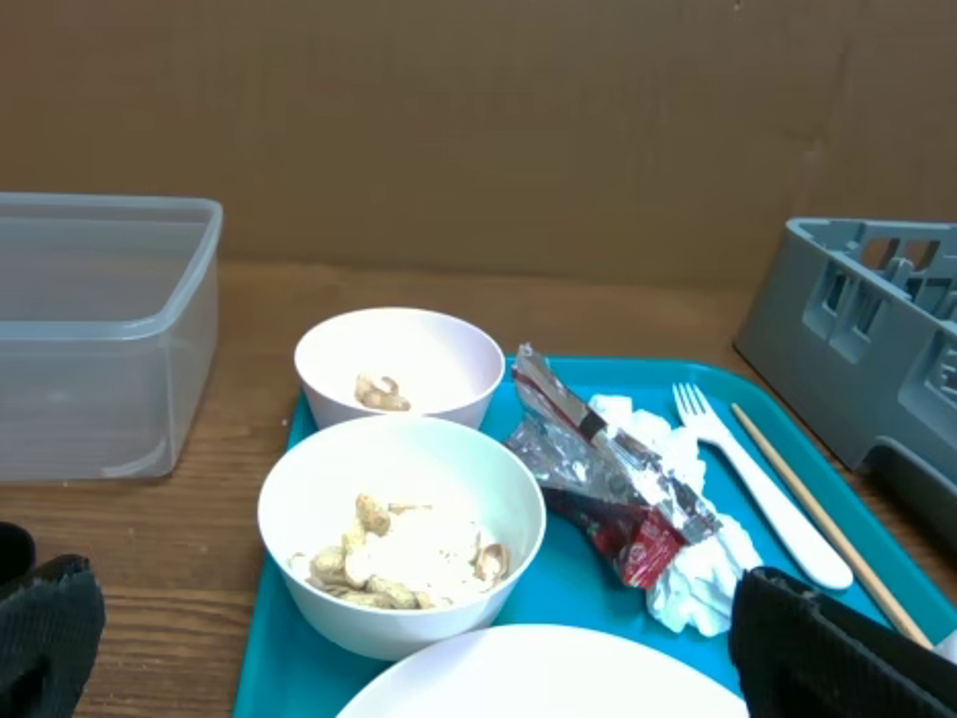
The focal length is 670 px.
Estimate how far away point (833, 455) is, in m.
0.41
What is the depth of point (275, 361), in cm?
46.0
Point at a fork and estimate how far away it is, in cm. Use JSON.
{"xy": [806, 543], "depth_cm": 32.6}
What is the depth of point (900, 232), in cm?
47.8
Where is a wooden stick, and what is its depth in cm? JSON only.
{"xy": [882, 598], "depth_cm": 29.9}
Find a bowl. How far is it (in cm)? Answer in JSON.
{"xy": [409, 459], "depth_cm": 32.8}
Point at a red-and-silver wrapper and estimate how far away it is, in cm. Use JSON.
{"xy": [643, 516], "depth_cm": 28.0}
